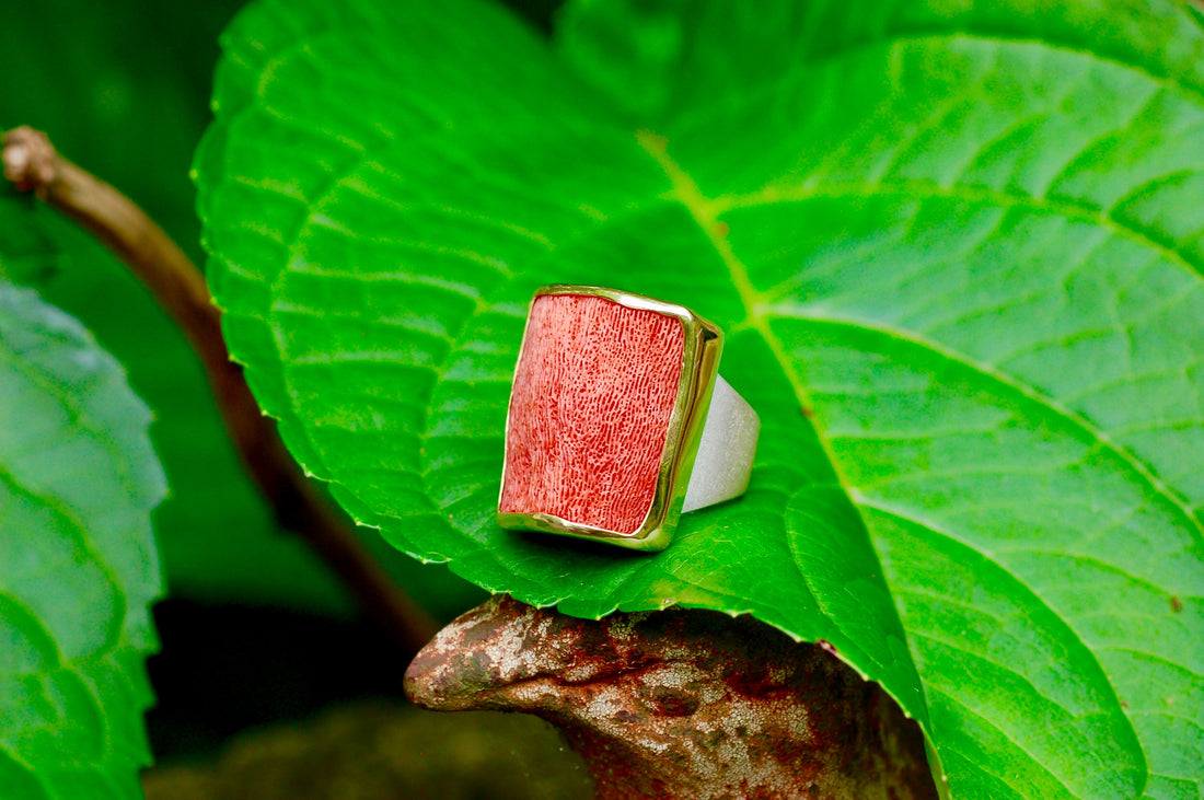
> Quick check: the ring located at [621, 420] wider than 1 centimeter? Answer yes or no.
yes
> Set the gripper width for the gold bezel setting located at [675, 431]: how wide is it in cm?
It's about 1.8 centimeters across.
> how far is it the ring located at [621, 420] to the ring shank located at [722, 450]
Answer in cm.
Best guess: 1.1 centimeters.
